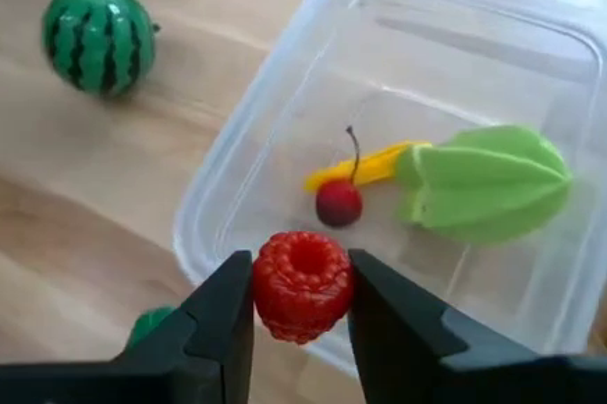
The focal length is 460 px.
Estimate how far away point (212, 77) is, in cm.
27.7
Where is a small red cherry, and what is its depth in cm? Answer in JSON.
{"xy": [339, 202], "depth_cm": 22.4}
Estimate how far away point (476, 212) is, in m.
0.17
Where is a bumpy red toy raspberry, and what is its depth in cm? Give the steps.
Pixel: (298, 283)
Edges: (302, 231), (302, 344)
Span in the image = 344 − 231 = 113 px
Actual span ≈ 2.4 cm
Depth = focal length × actual span / span in the image = 460 × 2.4 / 113 = 9.8 cm
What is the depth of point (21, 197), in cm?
26.1
